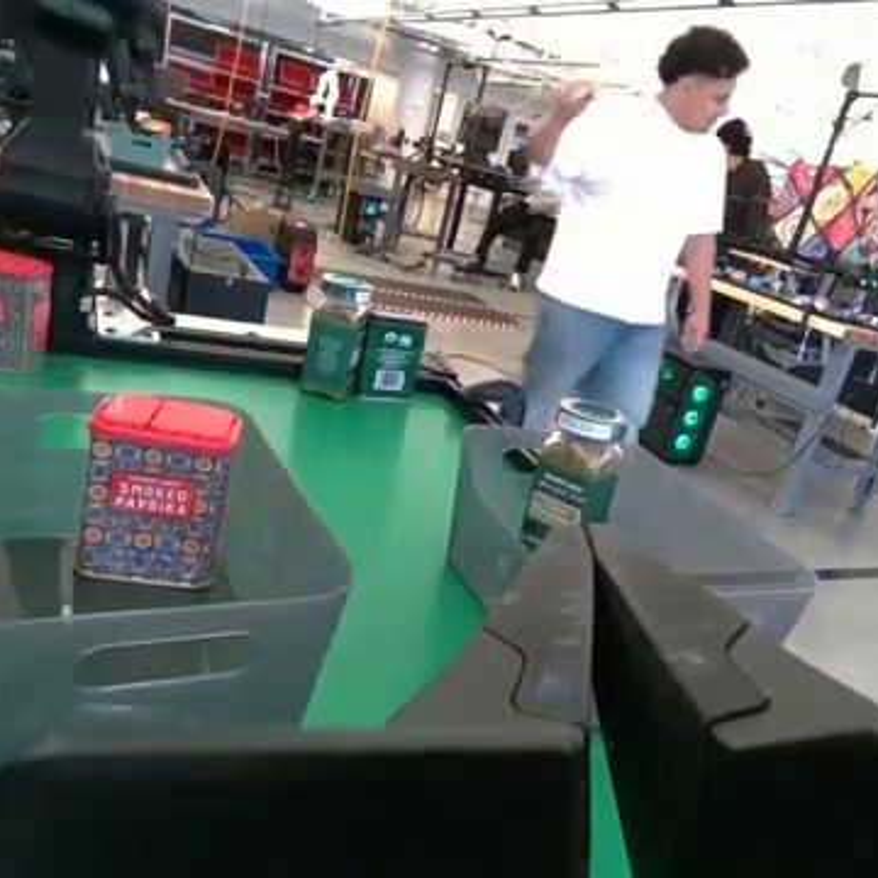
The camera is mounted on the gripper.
**Question:** If the red spice box near column 164, row 440 were slid sideways to the nearer side edge of the photo, which edge would it reach, right or left?
**Answer:** left

**Question:** Does a rightward nudge carry the green-lidded jar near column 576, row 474 away from the centre or toward the centre of the image?
**Answer:** away from the centre

**Question:** Facing the same way as the lens, would the green-lidded jar be off to your right or left?
**Answer:** right

